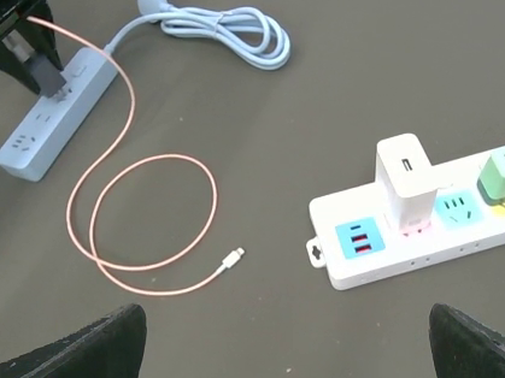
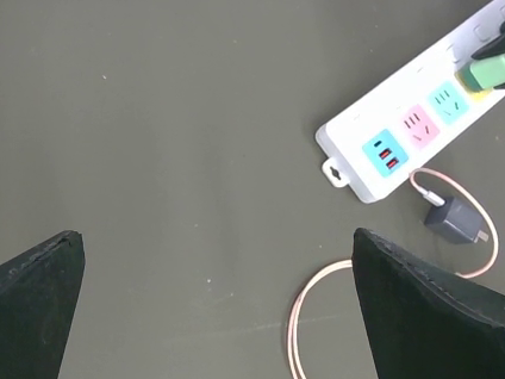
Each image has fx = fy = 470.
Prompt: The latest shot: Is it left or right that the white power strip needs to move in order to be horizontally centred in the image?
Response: left

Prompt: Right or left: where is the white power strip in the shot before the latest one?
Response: left

